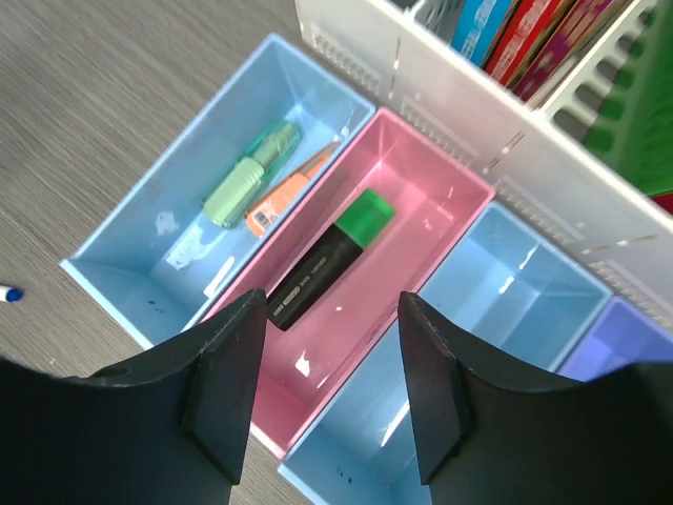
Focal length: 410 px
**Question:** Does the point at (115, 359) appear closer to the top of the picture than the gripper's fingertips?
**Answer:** No

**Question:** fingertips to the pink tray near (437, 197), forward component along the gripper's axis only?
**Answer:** Around 11.5 centimetres

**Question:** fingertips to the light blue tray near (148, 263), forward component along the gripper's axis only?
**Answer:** Around 8.5 centimetres

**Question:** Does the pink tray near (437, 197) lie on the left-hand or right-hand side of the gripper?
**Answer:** Right

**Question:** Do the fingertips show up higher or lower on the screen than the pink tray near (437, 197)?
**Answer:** Lower

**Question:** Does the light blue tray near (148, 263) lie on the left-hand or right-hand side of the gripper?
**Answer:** Left

